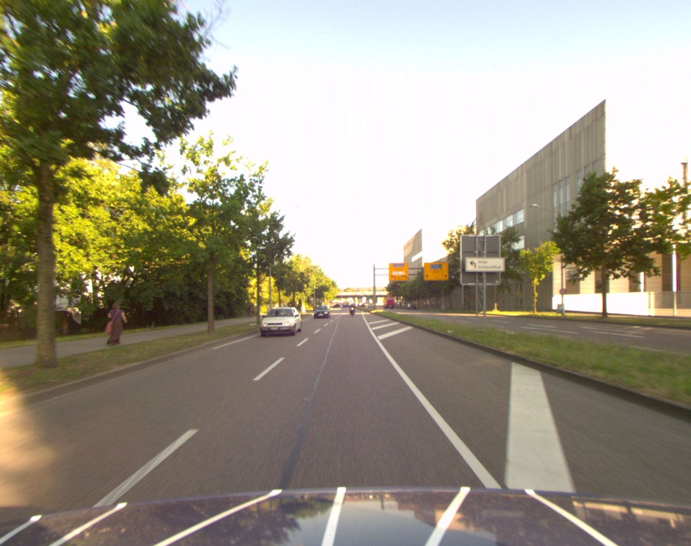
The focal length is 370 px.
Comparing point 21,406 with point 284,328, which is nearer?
point 21,406

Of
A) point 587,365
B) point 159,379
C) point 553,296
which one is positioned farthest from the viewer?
point 553,296

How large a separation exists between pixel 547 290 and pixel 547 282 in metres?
0.99

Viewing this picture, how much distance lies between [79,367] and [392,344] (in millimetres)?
9822

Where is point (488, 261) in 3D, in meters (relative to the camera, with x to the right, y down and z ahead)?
(5.58, -0.41, 14.49)

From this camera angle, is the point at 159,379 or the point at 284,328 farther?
the point at 284,328

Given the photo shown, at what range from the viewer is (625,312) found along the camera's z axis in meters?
34.5

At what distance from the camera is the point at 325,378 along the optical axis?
792cm

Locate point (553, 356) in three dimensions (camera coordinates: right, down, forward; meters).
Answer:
(5.08, 2.05, 8.83)

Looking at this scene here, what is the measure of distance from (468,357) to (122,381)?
878cm

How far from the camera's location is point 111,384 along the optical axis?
7.58 m

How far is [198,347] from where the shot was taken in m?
12.7

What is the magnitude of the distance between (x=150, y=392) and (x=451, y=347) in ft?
30.7

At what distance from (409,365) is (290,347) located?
18.6ft

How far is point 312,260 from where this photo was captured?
192 feet

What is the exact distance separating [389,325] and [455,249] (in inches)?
1372

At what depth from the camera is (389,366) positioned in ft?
30.3

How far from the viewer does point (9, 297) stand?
19.0 m

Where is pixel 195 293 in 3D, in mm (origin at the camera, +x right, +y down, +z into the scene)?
(-11280, 1599, 27380)

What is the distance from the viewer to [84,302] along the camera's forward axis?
20.5 metres

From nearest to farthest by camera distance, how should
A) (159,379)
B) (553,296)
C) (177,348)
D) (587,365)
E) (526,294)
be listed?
(587,365) < (159,379) < (177,348) < (553,296) < (526,294)

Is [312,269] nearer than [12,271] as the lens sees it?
No

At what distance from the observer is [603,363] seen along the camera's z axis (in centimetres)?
797
